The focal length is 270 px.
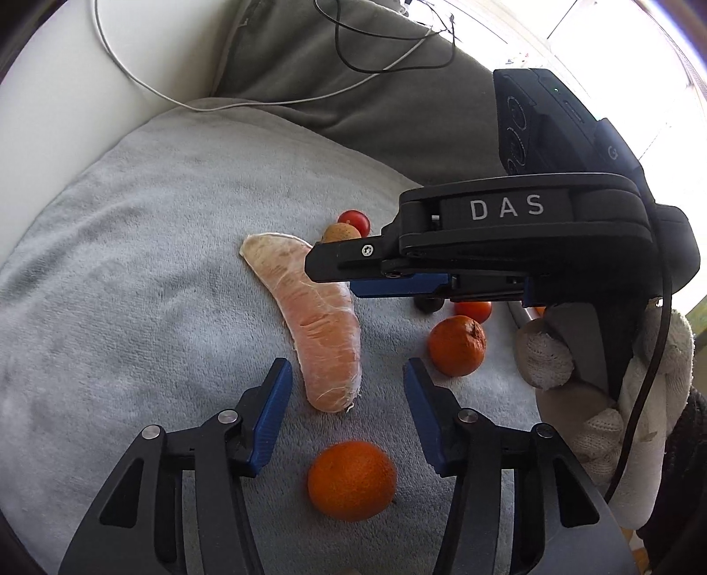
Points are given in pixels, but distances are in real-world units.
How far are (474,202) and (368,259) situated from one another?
0.047 meters

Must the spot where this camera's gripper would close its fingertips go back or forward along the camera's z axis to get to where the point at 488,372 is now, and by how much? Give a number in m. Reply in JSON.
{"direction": "forward", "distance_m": 0.058}

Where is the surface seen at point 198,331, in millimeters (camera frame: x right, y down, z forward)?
(-72, 18, 116)

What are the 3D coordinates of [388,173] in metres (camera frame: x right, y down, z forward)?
(0.047, -0.142, 0.298)

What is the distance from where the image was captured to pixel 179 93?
0.202 metres

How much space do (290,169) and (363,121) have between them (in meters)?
0.158

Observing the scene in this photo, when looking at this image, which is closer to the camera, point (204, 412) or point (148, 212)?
point (204, 412)

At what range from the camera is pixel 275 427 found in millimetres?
85

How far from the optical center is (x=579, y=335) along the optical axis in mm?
75

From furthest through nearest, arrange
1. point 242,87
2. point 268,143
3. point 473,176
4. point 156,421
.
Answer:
point 473,176, point 242,87, point 268,143, point 156,421

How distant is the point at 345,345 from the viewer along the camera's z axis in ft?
0.420

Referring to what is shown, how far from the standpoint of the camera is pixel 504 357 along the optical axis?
210 mm

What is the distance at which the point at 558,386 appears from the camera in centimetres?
8.4

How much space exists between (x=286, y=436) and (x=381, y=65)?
36.6 centimetres

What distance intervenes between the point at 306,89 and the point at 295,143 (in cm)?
10.3

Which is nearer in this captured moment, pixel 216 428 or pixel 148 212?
pixel 216 428

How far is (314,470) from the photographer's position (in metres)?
0.094

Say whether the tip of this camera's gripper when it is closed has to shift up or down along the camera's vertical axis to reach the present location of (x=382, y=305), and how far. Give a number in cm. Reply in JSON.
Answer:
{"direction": "up", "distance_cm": 2.7}

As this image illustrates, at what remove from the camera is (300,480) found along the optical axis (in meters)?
0.098

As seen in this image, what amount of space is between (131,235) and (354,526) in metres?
0.197

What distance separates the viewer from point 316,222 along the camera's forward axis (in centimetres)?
19.9

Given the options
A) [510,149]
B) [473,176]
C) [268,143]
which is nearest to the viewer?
[510,149]

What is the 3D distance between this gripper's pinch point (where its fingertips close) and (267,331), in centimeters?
4.4

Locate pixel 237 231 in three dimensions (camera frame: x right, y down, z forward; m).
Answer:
(-0.070, -0.040, 0.160)

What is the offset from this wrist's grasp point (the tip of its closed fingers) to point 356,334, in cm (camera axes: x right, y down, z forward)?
(0.4, -1.5, 0.3)

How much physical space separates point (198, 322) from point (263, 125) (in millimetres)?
235

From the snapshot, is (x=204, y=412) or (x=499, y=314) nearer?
(x=204, y=412)
